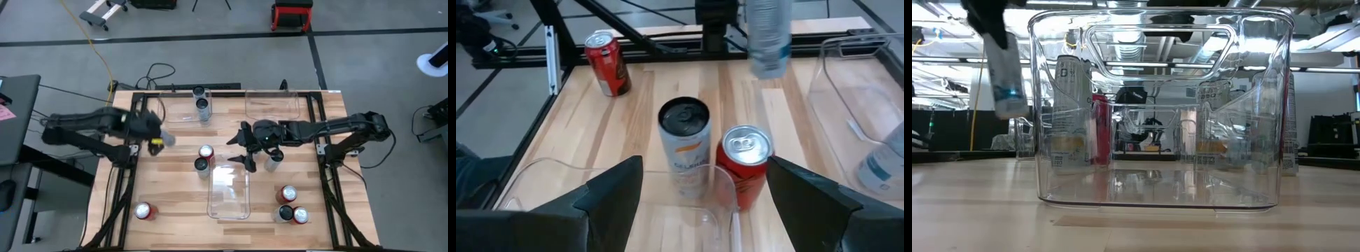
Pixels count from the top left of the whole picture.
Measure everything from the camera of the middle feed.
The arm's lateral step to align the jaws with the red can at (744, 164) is 52mm to the right.
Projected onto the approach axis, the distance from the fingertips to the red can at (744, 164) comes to 110mm.
